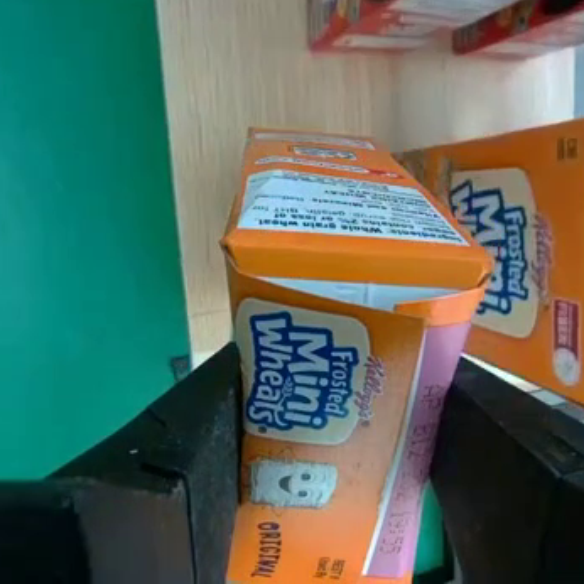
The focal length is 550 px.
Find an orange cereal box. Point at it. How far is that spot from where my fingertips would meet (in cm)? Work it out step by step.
Where the fingertips would meet: pixel (345, 369), depth: about 10.9 cm
Orange cereal box: pixel (336, 314), depth: about 8.2 cm
Ahead = object depth - fingertip depth = 8.2 - 10.9 = -2.7 cm
Right of the fingertips: about -0.4 cm
Down from the fingertips: about -1.3 cm
Total distance = sqrt(ahead^2 + right^2 + down^2) = sqrt((-2.7)^2 + (-0.4)^2 + (-1.3)^2) = 3.0 cm
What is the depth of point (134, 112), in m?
0.345
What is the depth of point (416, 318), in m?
0.082
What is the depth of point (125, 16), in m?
0.335
